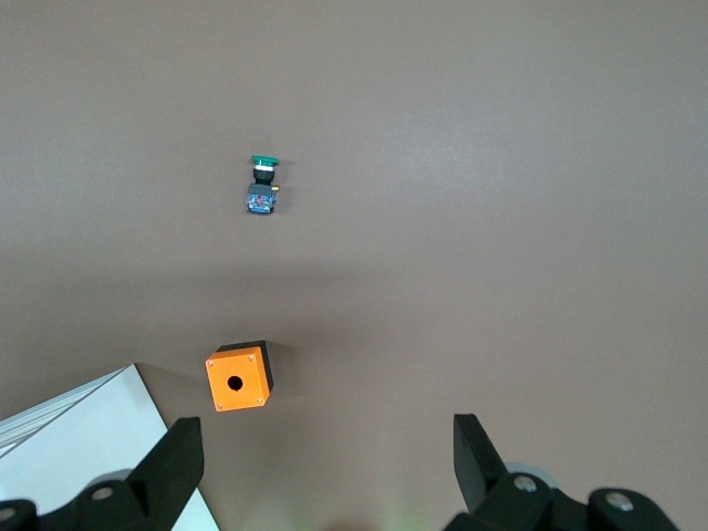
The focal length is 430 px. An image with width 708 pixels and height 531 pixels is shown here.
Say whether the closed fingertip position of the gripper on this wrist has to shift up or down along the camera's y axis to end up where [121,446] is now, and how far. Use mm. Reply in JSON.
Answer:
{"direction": "down", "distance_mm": 178}

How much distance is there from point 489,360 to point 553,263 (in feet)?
0.559

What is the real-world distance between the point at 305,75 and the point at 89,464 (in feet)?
1.853

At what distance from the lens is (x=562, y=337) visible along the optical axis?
0.636 meters

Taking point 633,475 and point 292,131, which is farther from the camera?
point 633,475

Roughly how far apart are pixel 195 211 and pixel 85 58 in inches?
10.24

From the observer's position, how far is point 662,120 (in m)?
0.584

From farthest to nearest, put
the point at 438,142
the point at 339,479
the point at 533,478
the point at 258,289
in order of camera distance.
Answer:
the point at 339,479, the point at 258,289, the point at 438,142, the point at 533,478

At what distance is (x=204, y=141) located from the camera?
610 mm

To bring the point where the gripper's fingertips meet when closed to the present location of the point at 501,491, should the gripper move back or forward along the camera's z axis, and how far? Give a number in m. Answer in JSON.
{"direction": "back", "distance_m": 0.061}

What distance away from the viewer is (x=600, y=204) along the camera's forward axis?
60.5cm

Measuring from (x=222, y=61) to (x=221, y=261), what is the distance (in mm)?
282

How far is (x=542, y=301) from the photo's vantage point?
24.75 inches

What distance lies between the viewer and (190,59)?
594mm

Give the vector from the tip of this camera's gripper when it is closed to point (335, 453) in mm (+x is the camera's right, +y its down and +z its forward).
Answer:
(-22, 235, 513)

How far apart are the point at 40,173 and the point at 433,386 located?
665 millimetres

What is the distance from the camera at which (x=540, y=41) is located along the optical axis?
57.4cm

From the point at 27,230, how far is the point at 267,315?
38.2 centimetres

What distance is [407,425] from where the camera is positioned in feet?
2.183

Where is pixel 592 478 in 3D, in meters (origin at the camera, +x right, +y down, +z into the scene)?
(0.372, 0.333, 0.669)

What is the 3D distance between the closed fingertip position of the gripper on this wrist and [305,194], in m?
0.487

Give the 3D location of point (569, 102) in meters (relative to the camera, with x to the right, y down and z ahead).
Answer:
(0.293, -0.227, 0.585)

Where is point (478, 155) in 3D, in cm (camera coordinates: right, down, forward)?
(17.1, -15.7, 60.0)

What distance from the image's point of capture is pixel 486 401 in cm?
65.5

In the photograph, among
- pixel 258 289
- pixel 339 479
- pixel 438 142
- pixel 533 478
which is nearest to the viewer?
pixel 533 478

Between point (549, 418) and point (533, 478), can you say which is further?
point (549, 418)

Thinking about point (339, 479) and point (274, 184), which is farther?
point (339, 479)
